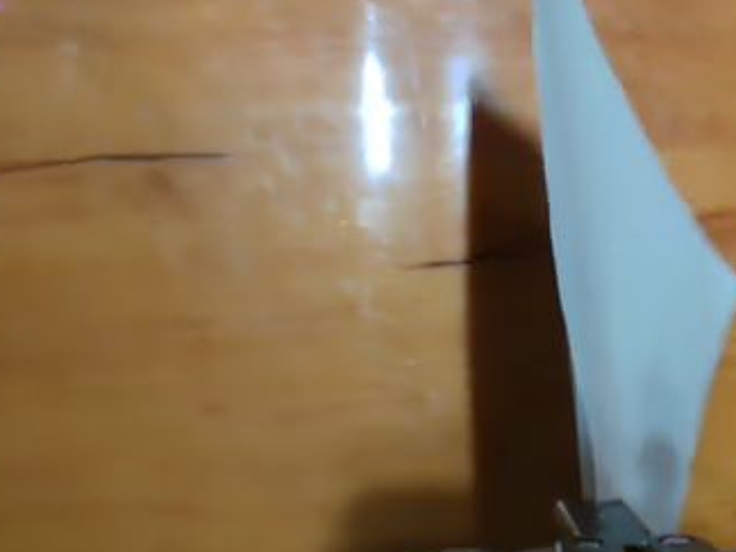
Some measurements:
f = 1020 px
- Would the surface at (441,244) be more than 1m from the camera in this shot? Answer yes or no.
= no
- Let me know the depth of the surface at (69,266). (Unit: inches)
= 20.4
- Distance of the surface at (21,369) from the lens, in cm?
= 52.1
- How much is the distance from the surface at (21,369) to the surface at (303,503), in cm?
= 15.5
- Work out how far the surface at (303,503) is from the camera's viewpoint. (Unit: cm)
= 52.1
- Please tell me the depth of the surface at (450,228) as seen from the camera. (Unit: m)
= 0.516
